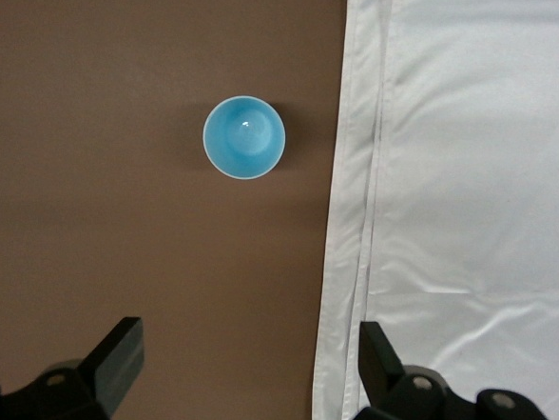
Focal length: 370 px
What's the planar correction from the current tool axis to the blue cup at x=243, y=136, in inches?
Left 1.0 in / up 4.3 in
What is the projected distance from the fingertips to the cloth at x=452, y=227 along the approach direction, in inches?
11.2 in
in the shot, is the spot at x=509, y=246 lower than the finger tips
No
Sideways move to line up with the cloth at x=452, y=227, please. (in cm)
Right 22.7 cm
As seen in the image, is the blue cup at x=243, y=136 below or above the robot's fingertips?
Above
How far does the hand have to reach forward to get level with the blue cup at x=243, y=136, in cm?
26.7 cm
